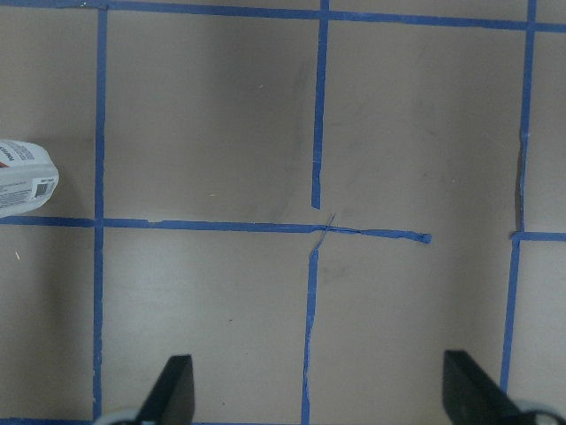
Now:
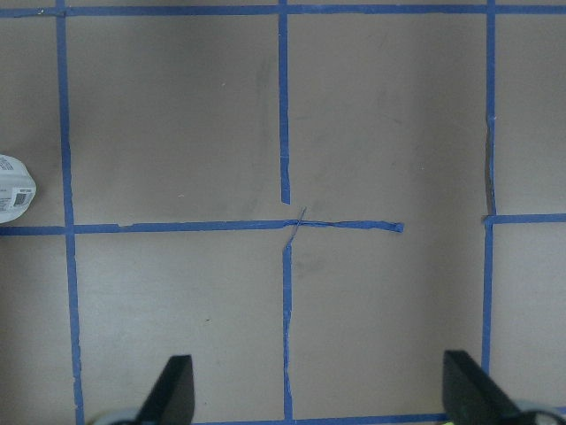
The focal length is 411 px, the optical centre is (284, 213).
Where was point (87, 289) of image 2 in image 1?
[112, 283]
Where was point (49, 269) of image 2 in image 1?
[75, 261]
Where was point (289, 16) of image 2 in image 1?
[330, 22]
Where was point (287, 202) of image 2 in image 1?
[317, 207]
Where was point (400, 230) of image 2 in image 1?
[427, 241]
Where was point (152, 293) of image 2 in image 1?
[177, 290]
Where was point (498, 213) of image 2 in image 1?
[526, 230]
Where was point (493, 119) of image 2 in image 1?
[527, 135]
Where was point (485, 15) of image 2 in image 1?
[524, 32]
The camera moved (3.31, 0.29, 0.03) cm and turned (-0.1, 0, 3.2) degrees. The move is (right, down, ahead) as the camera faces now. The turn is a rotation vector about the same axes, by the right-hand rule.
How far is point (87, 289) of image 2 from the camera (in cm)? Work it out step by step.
Same point in image 1: (112, 283)
Lens distortion: small
Corrected for the turn = (112, 283) rotated by (0.1, 0, -3.2) degrees = (116, 292)
Shift in x = 116 − 87 = 29 px
Pixels from centre = 116 − 284 = -168 px
Depth = (focal length × move right − pixels from centre × move ahead) / shift = (411 × 3.31 − (-168) × 0.03) / 29 = (1360.41 − (-5.04)) / 29 = 1365.45 / 29 = 47.1 cm
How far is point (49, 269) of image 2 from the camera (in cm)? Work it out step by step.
Same point in image 1: (75, 261)
Lens distortion: small
Corrected for the turn = (75, 261) rotated by (0.1, 0, -3.2) degrees = (78, 272)
Shift in x = 78 − 49 = 29 px
Pixels from centre = 78 − 284 = -206 px
Depth = (focal length × move right − pixels from centre × move ahead) / shift = (411 × 3.31 − (-206) × 0.03) / 29 = (1360.41 − (-6.18)) / 29 = 1366.59 / 29 = 47.1 cm
